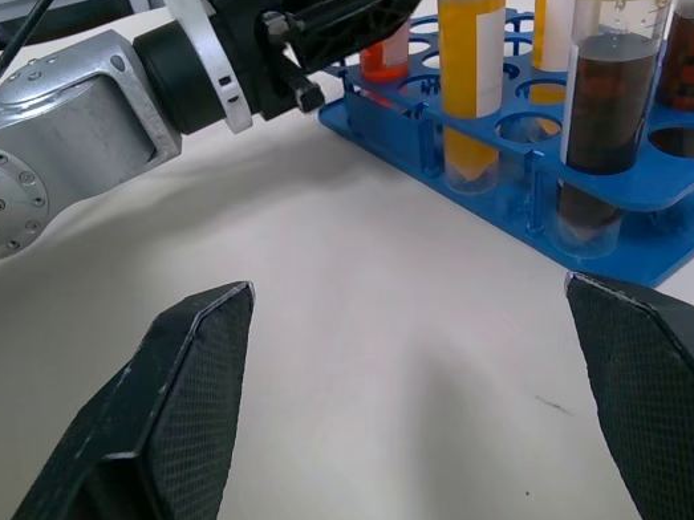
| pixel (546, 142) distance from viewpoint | 0.22 m |
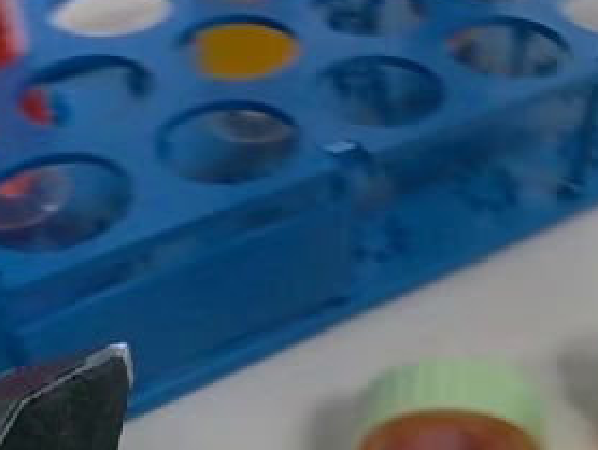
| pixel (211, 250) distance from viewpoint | 0.17 m |
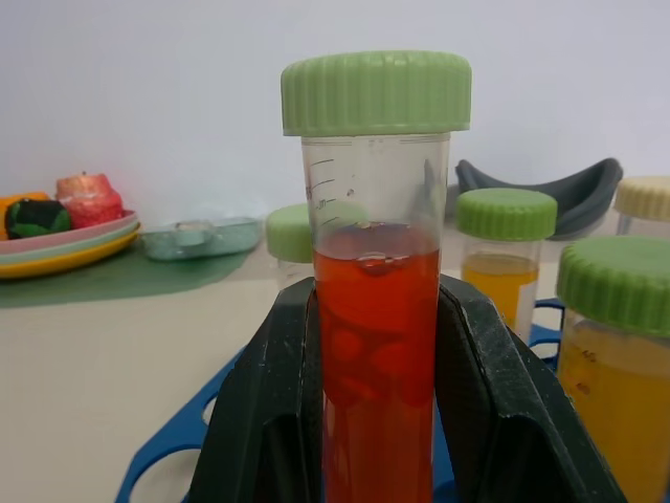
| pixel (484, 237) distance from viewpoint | 0.15 m |
